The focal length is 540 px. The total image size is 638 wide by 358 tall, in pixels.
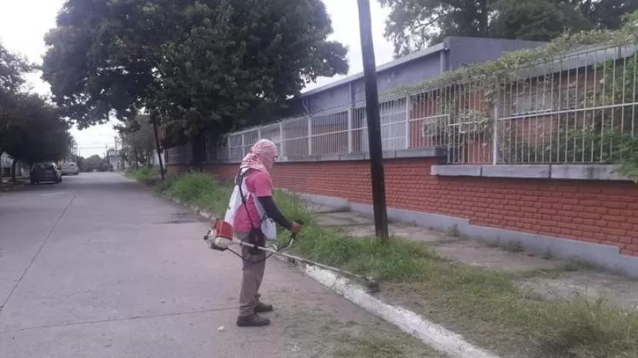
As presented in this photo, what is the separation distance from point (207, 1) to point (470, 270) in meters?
19.2

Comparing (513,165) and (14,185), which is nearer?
(513,165)

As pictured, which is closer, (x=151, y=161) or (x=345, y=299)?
(x=345, y=299)

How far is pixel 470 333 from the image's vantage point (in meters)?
4.18

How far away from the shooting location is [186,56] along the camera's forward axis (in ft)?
66.8

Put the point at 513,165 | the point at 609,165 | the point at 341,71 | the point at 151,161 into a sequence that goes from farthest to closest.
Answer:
1. the point at 151,161
2. the point at 341,71
3. the point at 513,165
4. the point at 609,165

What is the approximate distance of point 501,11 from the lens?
2608 cm

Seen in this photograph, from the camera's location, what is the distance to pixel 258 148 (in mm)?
5117

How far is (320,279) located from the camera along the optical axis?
668cm

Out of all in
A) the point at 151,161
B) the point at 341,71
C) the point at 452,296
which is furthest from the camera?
the point at 151,161

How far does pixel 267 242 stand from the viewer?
833 centimetres

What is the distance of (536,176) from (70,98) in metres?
25.2

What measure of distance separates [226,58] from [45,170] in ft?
62.6

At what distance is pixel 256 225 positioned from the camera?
4.98 m

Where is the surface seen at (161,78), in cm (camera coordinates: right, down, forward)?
(-667, -425, 2283)

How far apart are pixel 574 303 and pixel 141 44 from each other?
21.3 meters

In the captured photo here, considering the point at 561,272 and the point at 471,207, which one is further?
the point at 471,207

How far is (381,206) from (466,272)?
1489mm

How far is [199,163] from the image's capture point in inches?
1082

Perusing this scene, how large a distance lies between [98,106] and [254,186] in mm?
24032

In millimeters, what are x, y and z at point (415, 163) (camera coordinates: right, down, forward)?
(1721, -274, 9641)

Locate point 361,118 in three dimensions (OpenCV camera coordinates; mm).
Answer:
(914, -1285, 11586)

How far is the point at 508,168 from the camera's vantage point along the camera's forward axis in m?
7.34
